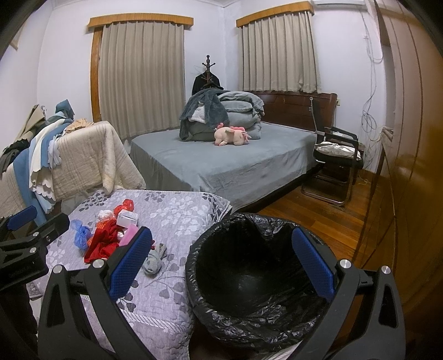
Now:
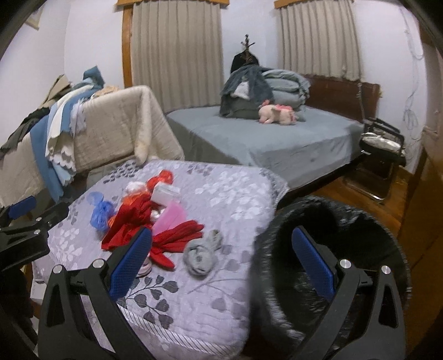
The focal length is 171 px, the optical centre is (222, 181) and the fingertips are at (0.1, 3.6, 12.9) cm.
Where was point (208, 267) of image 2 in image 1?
[154, 267]
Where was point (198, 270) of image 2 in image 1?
[149, 270]
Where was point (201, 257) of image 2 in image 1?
[149, 261]
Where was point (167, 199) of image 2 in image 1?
[128, 223]
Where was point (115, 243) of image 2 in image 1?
[94, 257]
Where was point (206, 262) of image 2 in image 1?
[153, 264]
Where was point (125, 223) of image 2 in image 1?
[99, 242]
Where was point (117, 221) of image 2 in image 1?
[94, 241]
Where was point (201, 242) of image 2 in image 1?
[151, 252]
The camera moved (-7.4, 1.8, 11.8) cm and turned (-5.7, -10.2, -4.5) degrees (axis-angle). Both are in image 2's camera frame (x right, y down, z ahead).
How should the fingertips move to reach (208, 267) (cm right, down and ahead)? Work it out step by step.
In image 1: (154, 267)
Lens distortion: too large to triangulate
Depth ~ 21.6 cm
Right of the camera ~ -2.0 cm
Down from the camera ~ 11.9 cm
Offset = (right, down, depth) - fingertips = (-2.0, 11.9, 21.6) - (0.1, 3.6, 12.9) = (-2.1, 8.3, 8.7) cm
If I closed now, would that point be between the fingertips? no
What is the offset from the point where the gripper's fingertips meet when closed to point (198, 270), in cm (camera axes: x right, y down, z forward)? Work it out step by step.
In image 1: (149, 270)
Lens distortion: too large to triangulate
Depth ~ 21.2 cm
Right of the camera ~ -3.3 cm
Down from the camera ~ 12.4 cm
Offset = (right, down, depth) - fingertips = (-3.3, 12.4, 21.2) - (0.1, 3.6, 12.9) = (-3.4, 8.8, 8.3) cm
If I closed now, would that point be between the fingertips? no
